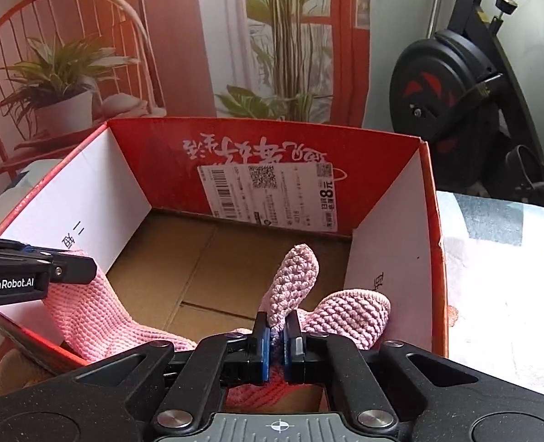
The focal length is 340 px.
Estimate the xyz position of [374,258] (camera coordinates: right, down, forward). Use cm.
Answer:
(7.6, 2.7, 24.6)

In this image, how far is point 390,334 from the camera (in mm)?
166

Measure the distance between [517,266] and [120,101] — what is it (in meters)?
0.761

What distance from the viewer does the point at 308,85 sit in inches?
29.93

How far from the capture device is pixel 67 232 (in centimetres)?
27.0

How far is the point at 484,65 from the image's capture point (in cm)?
65.9

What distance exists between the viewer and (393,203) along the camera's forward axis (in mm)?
258

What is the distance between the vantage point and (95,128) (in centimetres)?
67.2

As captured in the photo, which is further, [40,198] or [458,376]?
[40,198]

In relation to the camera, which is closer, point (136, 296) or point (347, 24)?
point (136, 296)

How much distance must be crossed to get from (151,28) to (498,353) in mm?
752

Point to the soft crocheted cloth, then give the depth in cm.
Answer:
(108, 317), 19.9 cm

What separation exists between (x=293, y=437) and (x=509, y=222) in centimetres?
42.0

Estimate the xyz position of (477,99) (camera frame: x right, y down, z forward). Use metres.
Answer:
(0.505, -0.308, 0.697)

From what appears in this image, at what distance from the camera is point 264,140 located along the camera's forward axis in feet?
0.933

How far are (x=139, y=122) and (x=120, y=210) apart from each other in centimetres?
9.4

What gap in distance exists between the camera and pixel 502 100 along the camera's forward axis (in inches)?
25.64

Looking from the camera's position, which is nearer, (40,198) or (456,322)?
(40,198)
